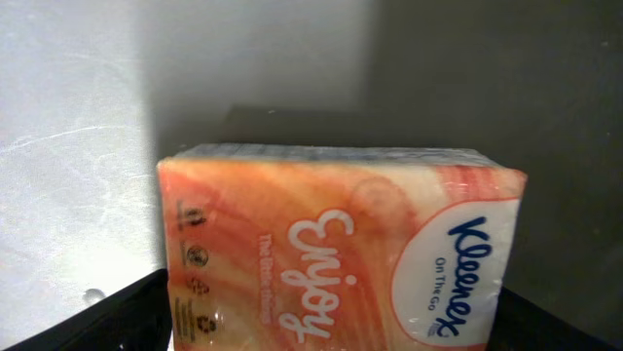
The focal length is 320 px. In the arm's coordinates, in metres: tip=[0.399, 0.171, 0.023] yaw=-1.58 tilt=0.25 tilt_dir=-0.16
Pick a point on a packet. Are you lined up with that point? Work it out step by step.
Packet: at (338, 244)
Going straight down, the gripper lands at: (310, 287)
Error right in the image ≈ 0.005 m
Error up in the image ≈ 0.026 m
Image right, in the arm's axes = (cos(yaw), sin(yaw)) = (cos(-1.58), sin(-1.58)) = (-0.009, -1.000)
Image up, in the arm's axes = (-sin(yaw), cos(yaw)) = (1.000, -0.009)
Move = error right * image right + error up * image up = 0.005 * (-0.009, -1.000) + 0.026 * (1.000, -0.009) = (0.026, -0.005) m
Goal = tip + move = (0.399, 0.171) + (0.026, -0.005) = (0.425, 0.166) m
Length of the move = sqrt(0.026^2 + (-0.005)^2) = 0.026 m
Lined up (within 0.02 m)? 0.026 >= 0.02, so no
